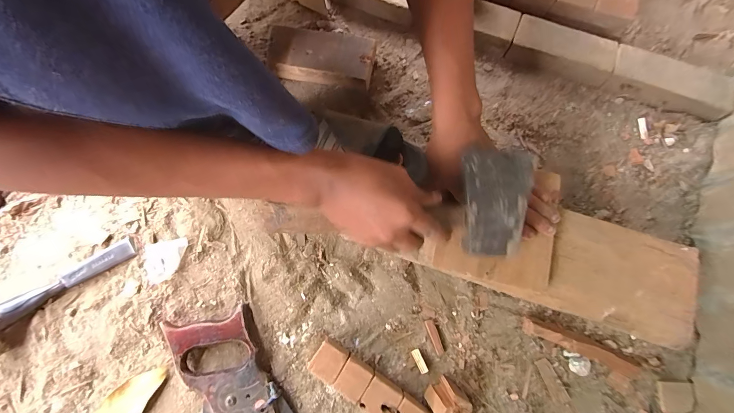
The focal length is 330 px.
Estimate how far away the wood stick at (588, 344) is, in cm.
39.0
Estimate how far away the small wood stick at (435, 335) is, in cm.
42.0
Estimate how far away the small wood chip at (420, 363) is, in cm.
41.4
